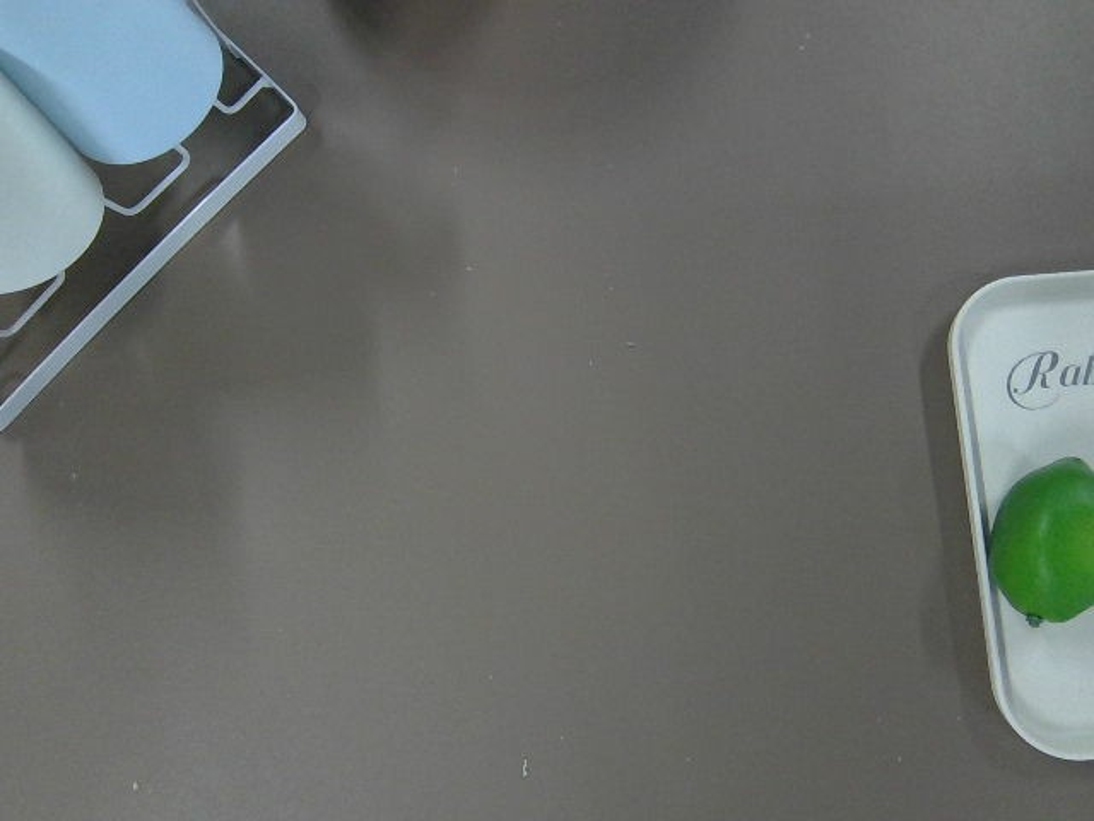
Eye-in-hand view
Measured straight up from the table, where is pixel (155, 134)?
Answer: approx. 9.2 cm
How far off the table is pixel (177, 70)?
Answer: approx. 10.2 cm
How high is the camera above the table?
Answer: approx. 38.9 cm
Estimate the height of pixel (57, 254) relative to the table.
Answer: approx. 8.7 cm
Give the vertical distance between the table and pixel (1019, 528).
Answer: approx. 3.4 cm
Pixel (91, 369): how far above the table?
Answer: approx. 0.0 cm
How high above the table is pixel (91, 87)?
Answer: approx. 11.8 cm
